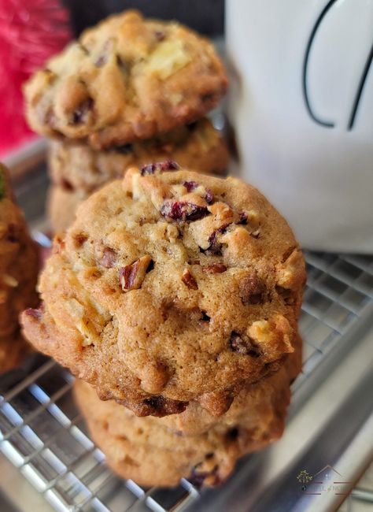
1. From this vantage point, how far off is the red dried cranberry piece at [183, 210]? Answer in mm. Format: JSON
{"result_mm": 212}
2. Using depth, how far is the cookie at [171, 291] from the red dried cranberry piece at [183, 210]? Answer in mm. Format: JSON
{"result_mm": 23}
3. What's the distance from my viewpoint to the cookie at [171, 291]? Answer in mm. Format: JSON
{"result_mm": 202}
